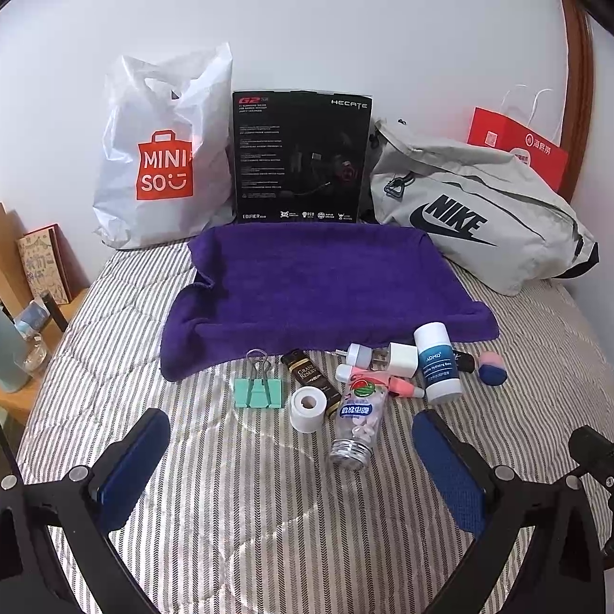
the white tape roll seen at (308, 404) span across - 28 mm.
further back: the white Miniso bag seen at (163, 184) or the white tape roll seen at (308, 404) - The white Miniso bag.
